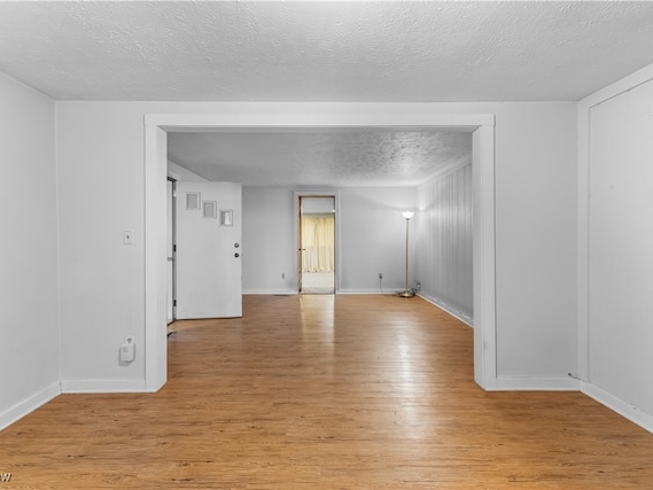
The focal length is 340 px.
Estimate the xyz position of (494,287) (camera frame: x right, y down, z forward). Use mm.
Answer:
(1325, 338, 2781)

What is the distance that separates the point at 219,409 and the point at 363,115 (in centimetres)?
243

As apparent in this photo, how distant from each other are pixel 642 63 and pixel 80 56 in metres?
3.38

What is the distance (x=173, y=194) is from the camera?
4999mm

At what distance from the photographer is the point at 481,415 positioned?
233cm

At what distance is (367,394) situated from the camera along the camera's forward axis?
104 inches

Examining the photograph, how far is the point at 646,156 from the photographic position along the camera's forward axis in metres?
2.25

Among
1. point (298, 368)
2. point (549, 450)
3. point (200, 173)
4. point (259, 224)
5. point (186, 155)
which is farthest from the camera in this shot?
point (259, 224)

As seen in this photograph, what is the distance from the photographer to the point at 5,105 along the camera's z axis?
214cm

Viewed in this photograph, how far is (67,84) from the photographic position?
231cm

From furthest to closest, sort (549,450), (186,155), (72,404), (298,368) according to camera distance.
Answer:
1. (186,155)
2. (298,368)
3. (72,404)
4. (549,450)

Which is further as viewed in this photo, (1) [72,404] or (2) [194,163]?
(2) [194,163]

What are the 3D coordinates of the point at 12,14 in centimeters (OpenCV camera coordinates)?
(-147, -108, 156)

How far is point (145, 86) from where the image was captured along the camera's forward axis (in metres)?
2.38

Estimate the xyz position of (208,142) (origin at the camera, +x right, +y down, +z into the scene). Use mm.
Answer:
(-1398, -1203, 4002)

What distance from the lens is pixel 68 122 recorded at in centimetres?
260

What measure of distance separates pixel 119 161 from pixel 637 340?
3.87 metres

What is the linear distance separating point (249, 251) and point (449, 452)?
6.17 m

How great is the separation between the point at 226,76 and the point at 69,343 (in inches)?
92.4

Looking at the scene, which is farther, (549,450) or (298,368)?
(298,368)

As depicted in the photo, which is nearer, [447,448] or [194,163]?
[447,448]

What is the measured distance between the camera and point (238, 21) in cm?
167

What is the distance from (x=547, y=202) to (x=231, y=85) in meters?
2.57
